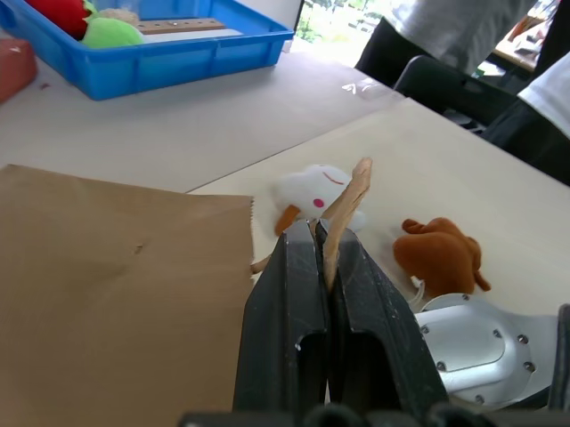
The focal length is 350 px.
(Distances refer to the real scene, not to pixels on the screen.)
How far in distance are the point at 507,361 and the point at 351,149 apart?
0.327m

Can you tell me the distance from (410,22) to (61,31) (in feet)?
3.480

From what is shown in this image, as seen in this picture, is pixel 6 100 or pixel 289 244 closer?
pixel 289 244

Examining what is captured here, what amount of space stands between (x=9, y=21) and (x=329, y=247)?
0.521 m

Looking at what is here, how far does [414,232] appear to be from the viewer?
1.104 ft

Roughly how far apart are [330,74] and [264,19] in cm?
15.7

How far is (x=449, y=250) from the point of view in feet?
0.954

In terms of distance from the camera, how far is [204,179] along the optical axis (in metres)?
0.337

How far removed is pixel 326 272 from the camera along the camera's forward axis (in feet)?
0.229

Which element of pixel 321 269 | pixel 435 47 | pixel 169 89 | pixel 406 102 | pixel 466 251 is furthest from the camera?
pixel 435 47

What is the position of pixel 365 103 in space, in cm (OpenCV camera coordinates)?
(13.6, -19.4, 60.9)

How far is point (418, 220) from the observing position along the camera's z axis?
385 mm

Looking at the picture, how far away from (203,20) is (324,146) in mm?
320

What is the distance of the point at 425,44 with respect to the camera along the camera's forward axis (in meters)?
1.097

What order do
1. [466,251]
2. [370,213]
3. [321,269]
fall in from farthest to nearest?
[370,213]
[466,251]
[321,269]

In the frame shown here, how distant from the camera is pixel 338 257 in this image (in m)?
0.072

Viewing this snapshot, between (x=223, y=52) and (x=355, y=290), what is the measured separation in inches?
19.43

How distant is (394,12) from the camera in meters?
1.148

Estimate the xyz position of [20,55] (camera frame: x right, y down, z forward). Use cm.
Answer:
(-26.7, -16.1, 34.7)

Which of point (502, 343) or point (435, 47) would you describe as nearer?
point (502, 343)

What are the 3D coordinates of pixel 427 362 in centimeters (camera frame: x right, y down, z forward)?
(2.4, 2.6, 6.1)

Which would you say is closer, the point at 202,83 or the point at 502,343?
the point at 502,343

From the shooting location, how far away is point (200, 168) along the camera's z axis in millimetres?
349
